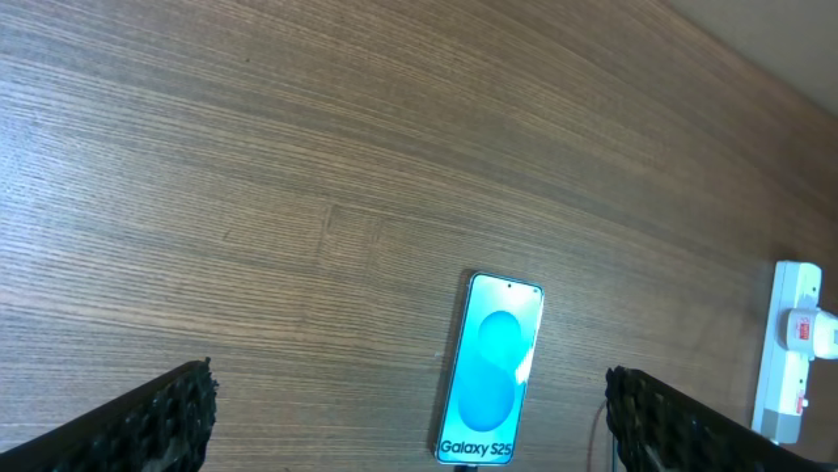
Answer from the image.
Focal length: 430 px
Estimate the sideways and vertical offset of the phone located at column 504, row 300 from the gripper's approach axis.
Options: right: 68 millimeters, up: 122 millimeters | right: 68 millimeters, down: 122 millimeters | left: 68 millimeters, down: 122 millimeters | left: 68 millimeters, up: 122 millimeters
right: 68 millimeters, down: 122 millimeters
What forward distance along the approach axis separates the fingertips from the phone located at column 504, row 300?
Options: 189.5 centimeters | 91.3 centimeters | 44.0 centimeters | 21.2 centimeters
21.2 centimeters
